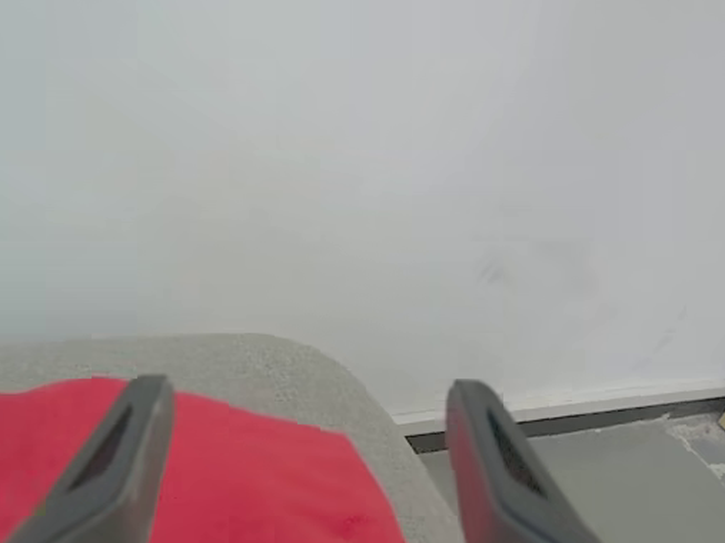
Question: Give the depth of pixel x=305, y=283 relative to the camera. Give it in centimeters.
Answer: About 64.5 cm from the camera.

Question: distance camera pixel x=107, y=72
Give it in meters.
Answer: About 0.463 m.

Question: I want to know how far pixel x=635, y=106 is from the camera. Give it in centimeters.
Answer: That's 69.1 cm.

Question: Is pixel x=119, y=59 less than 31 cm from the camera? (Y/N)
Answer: N

